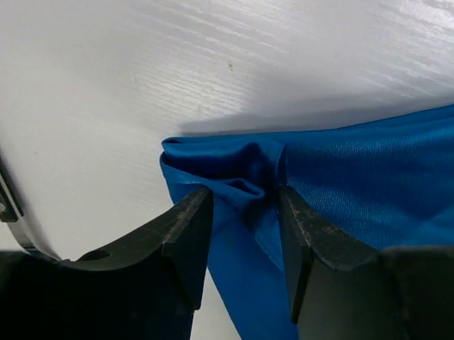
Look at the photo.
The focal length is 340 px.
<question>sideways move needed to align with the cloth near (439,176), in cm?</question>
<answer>right 9.1</answer>
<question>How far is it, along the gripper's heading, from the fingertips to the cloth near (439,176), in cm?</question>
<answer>0.9</answer>
